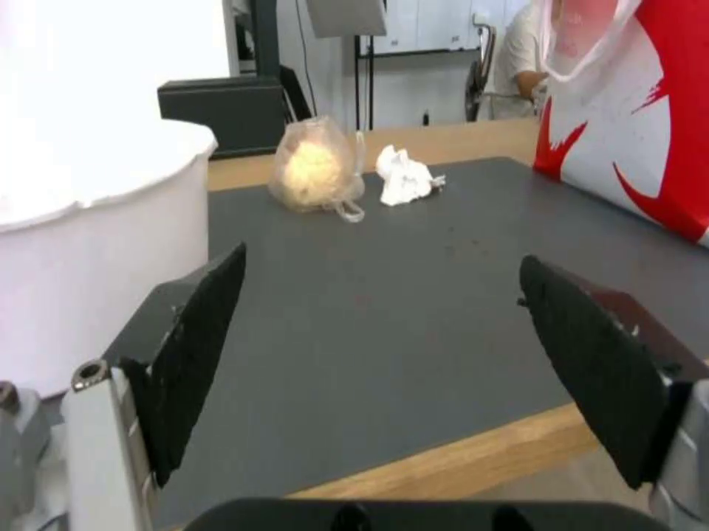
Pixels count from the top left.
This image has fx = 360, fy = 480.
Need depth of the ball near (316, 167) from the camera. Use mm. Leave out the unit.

407

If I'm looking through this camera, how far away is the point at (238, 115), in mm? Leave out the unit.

618

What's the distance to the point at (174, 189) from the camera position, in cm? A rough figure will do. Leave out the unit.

22

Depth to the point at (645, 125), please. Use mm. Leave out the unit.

345

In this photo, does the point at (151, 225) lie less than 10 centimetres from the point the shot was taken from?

No

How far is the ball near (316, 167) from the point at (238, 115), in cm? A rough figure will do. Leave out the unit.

29

